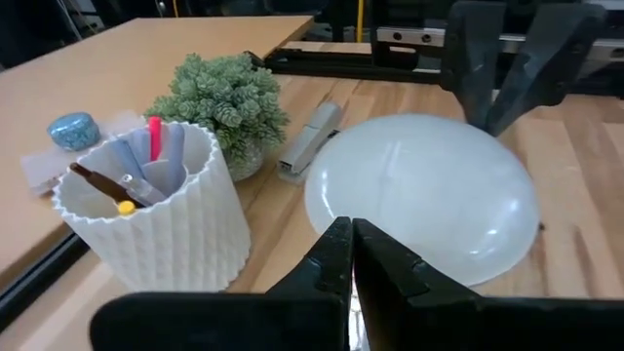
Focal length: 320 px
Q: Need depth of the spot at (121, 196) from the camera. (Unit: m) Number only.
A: 0.224
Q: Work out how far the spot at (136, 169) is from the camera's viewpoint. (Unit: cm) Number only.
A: 25.8
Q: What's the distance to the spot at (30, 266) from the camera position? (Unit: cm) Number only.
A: 30.4
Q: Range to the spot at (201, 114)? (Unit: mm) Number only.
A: 307
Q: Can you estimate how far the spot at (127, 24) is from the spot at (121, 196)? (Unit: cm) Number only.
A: 116.3
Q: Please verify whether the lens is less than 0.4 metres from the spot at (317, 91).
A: no
